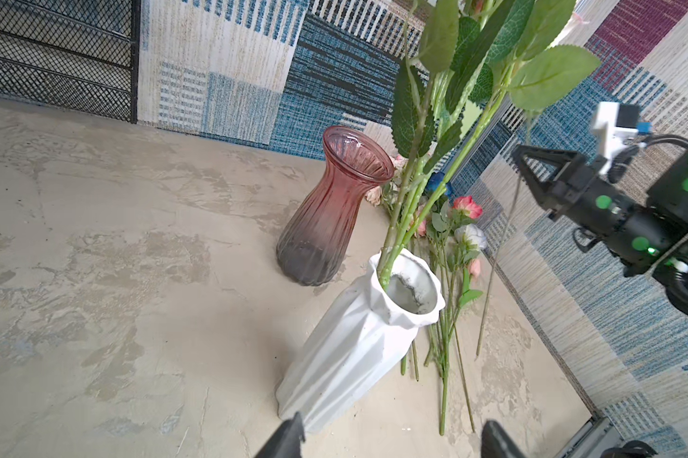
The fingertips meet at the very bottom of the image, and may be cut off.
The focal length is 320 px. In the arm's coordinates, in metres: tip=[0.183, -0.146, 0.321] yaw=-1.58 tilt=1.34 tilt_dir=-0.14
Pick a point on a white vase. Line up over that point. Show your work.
White vase: at (358, 337)
Where the gripper would land: below the image
Error right in the image ≈ 0.035 m
Error up in the image ≈ 0.115 m
Image right, in the arm's axes = (cos(yaw), sin(yaw)) = (cos(-1.58), sin(-1.58)) = (-0.009, -1.000)
Image up, in the arm's axes = (-sin(yaw), cos(yaw)) = (1.000, -0.009)
Move = error right · image right + error up · image up = 0.035 · (-0.009, -1.000) + 0.115 · (1.000, -0.009) = (0.115, -0.036) m
Goal = tip + move = (0.183, -0.146) + (0.115, -0.036) = (0.298, -0.182) m
Distance to move = √(0.115² + (-0.036)²) = 0.121 m
Lined up before moving (within 0.02 m)? 0.121 ≥ 0.02, so no
